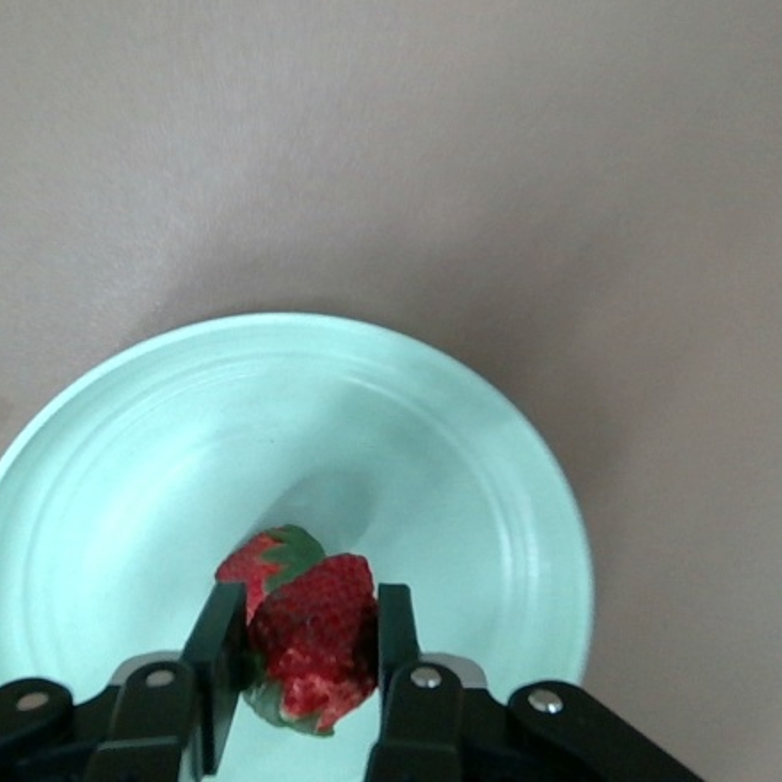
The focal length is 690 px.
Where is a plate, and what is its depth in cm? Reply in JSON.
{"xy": [230, 427], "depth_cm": 22.5}
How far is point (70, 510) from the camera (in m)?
0.220
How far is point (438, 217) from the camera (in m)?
0.228
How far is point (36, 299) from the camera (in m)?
0.218
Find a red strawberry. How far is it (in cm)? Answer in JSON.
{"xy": [313, 631], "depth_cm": 14.3}
